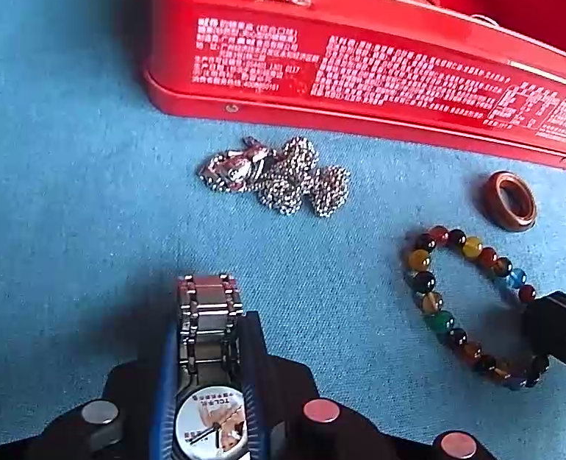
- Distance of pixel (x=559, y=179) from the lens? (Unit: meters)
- Depth: 0.213 m.
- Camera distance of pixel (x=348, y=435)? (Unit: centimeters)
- Around 7.5 cm.
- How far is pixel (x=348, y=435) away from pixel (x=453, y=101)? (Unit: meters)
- roughly 0.141 m
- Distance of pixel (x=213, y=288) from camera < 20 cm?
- Yes.
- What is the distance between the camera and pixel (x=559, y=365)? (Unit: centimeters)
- 15.8 cm, roughly.
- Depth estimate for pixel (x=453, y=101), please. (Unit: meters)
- It's roughly 0.170 m from the lens.
